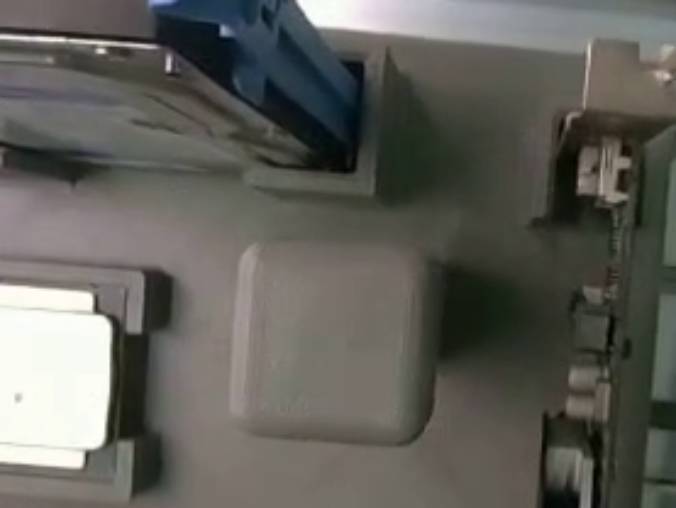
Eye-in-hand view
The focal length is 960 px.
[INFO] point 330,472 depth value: 280 mm.
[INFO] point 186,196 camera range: 287 mm.
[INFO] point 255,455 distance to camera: 284 mm.
